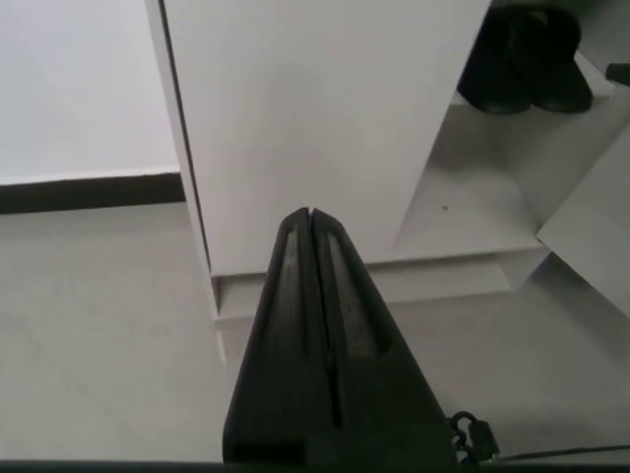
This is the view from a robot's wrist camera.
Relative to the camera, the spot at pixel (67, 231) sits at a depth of sixty-nine centimetres.
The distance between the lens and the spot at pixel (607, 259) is fifty-five centimetres.
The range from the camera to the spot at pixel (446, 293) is seventy-two centimetres.
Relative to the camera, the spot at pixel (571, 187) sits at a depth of fifty-eight centimetres.
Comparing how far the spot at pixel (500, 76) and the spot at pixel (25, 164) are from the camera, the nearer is the spot at pixel (500, 76).
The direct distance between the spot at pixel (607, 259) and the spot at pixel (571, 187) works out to ten centimetres.
